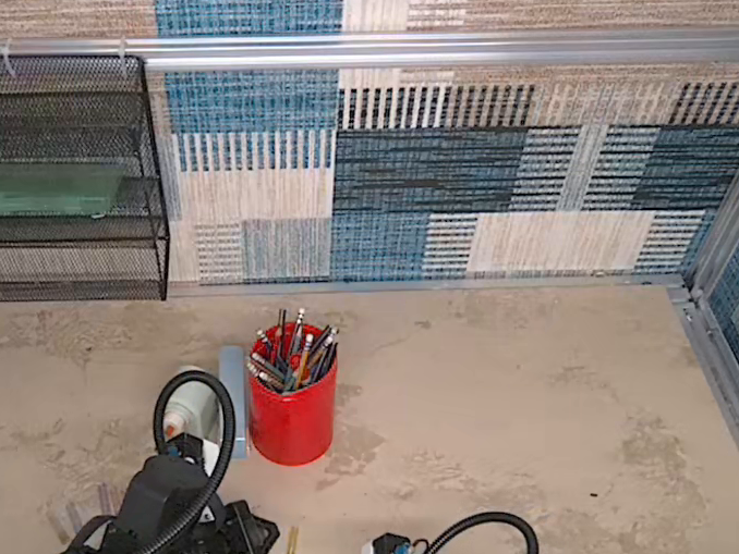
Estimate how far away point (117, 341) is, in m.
1.17
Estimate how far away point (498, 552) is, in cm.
96.4
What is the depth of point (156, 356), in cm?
115.5
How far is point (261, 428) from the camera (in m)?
1.01
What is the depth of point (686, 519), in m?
0.99
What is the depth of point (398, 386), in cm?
112.9
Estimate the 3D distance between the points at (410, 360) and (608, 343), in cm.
28.6
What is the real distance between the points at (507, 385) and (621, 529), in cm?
24.1
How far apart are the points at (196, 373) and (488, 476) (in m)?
0.48
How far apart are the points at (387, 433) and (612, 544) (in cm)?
29.5
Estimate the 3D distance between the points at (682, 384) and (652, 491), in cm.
19.2
